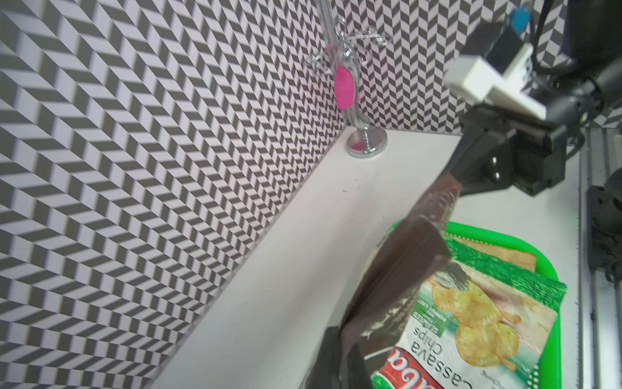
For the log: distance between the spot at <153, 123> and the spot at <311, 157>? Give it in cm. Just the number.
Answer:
47.7
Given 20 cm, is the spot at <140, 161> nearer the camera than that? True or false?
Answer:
false
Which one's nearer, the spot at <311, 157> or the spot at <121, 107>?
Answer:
spot at <121, 107>
